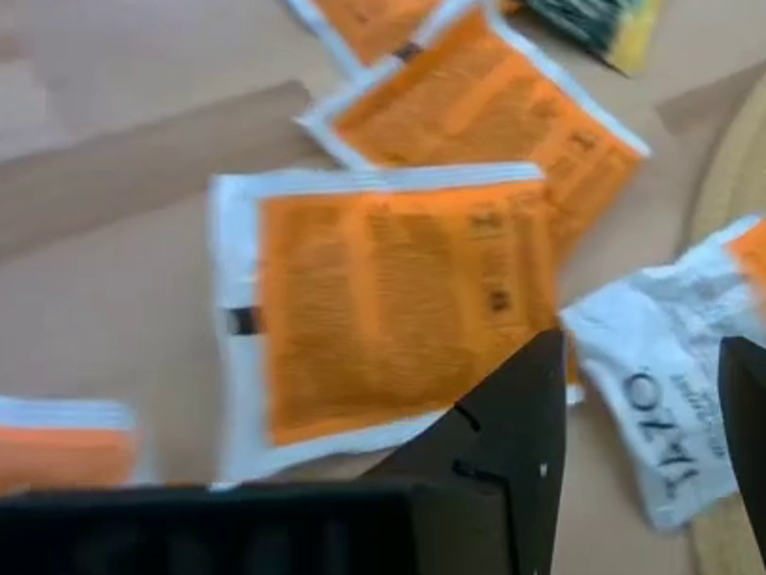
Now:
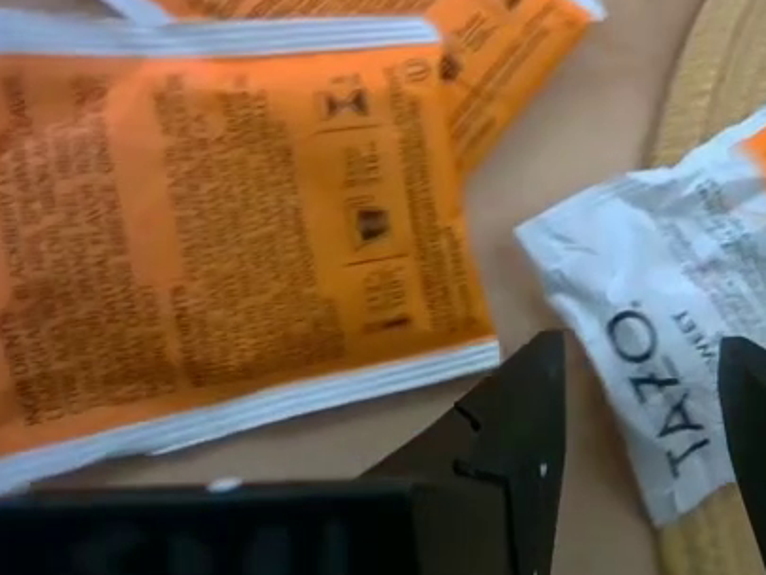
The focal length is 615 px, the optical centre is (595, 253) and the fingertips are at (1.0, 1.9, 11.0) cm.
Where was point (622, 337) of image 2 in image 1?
[635, 392]
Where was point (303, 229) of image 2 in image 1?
[456, 304]
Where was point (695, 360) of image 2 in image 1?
[688, 411]
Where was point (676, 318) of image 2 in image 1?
[674, 379]
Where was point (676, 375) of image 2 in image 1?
[674, 421]
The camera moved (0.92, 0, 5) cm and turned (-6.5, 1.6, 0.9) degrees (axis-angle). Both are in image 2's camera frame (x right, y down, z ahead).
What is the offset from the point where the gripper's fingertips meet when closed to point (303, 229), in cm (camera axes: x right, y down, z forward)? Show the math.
Same point in image 1: (456, 304)
Lens distortion: small
Corrected for the turn = (456, 304) rotated by (6.5, -1.6, -0.9) degrees = (439, 237)
Disparity in x = 439 − 303 = 136 px
Pixels from centre = 439 − 595 = -156 px
Depth = (focal length × move right − pixels from centre × move ahead) / disparity = (615 × 0.92 − (-156) × 5) / 136 = (565.8 − (-780)) / 136 = 1345.8 / 136 = 9.9 cm
Right of the camera = (x − centre x) × depth / focal length = (303 − 595) × 9.9 / 615 = -4.7 cm
Down from the camera = (y − centre y) × depth / focal length = (229 − 253) × 9.9 / 615 = -0.4 cm
From the fingertips = (right, down, depth) − fingertips = (-4.7, -0.4, 9.9) − (1.0, 1.9, 11.0) = (-5.7, -2.3, -1.1) cm
Between the fingers? no
